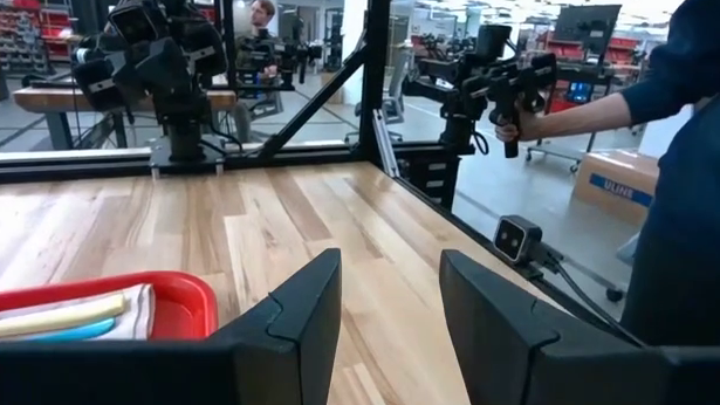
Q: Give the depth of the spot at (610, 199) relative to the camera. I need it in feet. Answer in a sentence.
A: Looking through the camera, the spot at (610, 199) is about 9.3 feet away.
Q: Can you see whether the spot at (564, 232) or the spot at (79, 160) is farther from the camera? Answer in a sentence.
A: Of the two, the spot at (564, 232) and the spot at (79, 160), the farther is the spot at (564, 232).
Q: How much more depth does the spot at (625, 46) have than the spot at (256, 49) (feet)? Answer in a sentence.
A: The difference in camera distance, the spot at (625, 46) minus the spot at (256, 49), is 6.8 feet.
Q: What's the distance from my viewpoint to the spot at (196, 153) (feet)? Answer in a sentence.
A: The spot at (196, 153) is at a depth of 2.3 feet.
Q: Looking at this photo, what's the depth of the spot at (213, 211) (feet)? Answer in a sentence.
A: Measured from the camera, the spot at (213, 211) is 1.9 feet away.
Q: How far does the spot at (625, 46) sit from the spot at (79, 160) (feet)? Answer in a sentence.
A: The spot at (625, 46) lies at a distance from the spot at (79, 160) of about 16.0 feet.
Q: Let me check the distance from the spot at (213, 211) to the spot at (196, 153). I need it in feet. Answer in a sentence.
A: The distance of the spot at (213, 211) from the spot at (196, 153) is about 0.6 feet.
